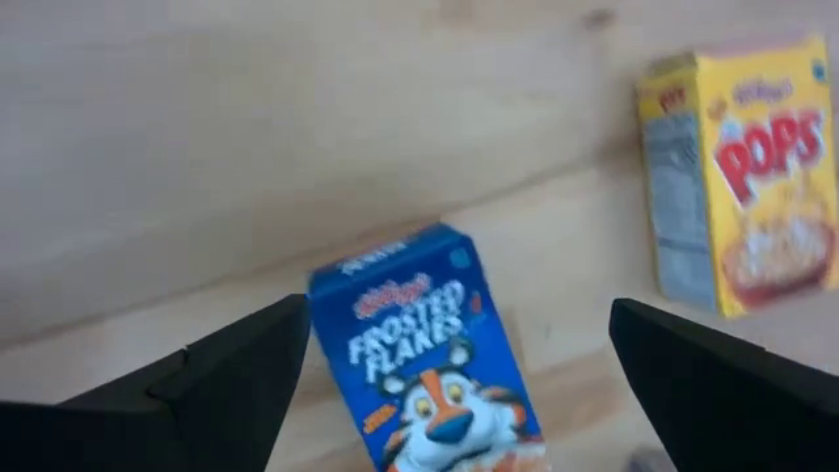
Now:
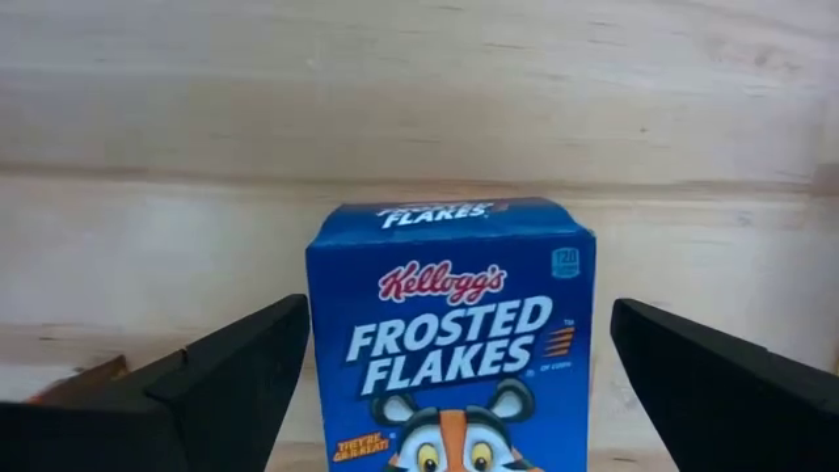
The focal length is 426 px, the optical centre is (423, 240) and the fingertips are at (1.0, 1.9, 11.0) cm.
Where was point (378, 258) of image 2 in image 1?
[349, 294]
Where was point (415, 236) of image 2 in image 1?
[367, 273]
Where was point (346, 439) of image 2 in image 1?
[367, 416]
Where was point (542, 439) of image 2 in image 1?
[486, 368]
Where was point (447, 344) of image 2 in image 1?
[409, 331]
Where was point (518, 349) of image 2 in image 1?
[453, 319]
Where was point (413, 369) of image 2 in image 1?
[394, 354]
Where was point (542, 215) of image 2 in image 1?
[437, 235]
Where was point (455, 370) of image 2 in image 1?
[420, 346]
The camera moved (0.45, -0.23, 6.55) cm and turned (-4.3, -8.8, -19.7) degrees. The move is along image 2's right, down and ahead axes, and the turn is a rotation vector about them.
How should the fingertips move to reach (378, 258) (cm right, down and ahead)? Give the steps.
Same point in image 1: (349, 294)
Lens distortion: small
Corrected for the turn = (349, 294) rotated by (4.3, 8.8, 19.7) degrees = (406, 245)
Parallax in x = 406 − 378 = 28 px
Pixels from centre = 406 − 423 = -17 px
Depth = (focal length × move right − pixels from centre × move ahead) ÷ parallax = (426 × 0.45 − (-17) × 6.55) ÷ 28 = (191.7 − (-111.35)) ÷ 28 = 303.05 ÷ 28 = 10.8 cm
Right of the camera = (x − centre x) × depth ÷ focal length = (378 − 423) × 10.8 ÷ 426 = -1.1 cm
Down from the camera = (y − centre y) × depth ÷ focal length = (258 − 240) × 10.8 ÷ 426 = 0.5 cm
Offset = (right, down, depth) − fingertips = (-1.1, 0.5, 10.8) − (1.0, 1.9, 11.0) = (-2.1, -1.4, -0.2) cm
Between the fingers? maybe
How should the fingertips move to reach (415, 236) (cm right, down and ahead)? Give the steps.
Same point in image 1: (367, 273)
Lens distortion: small
Corrected for the turn = (367, 273) rotated by (4.3, 8.8, 19.7) degrees = (429, 232)
Parallax in x = 429 − 415 = 14 px
Pixels from centre = 429 − 423 = 6 px
Depth = (focal length × move right − pixels from centre × move ahead) ÷ parallax = (426 × 0.45 − 6 × 6.55) ÷ 14 = (191.7 − 39.3) ÷ 14 = 152.4 ÷ 14 = 10.9 cm
Right of the camera = (x − centre x) × depth ÷ focal length = (415 − 423) × 10.9 ÷ 426 = -0.2 cm
Down from the camera = (y − centre y) × depth ÷ focal length = (236 − 240) × 10.9 ÷ 426 = -0.1 cm
Offset = (right, down, depth) − fingertips = (-0.2, -0.1, 10.9) − (1.0, 1.9, 11.0) = (-1.2, -2.0, -0.1) cm
Between the fingers? no
